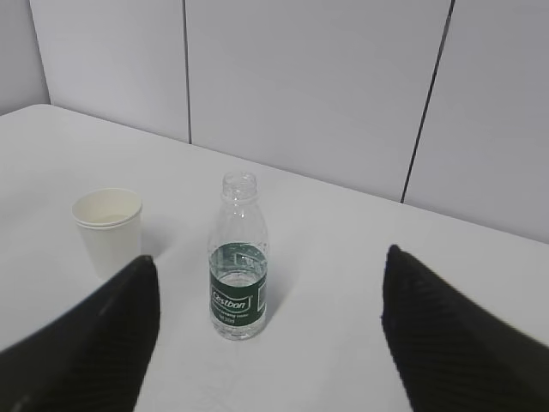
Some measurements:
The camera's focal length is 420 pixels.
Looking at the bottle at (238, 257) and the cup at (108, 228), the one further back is the cup.
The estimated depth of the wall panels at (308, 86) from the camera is 67.0 cm.
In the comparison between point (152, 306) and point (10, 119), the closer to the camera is point (152, 306).
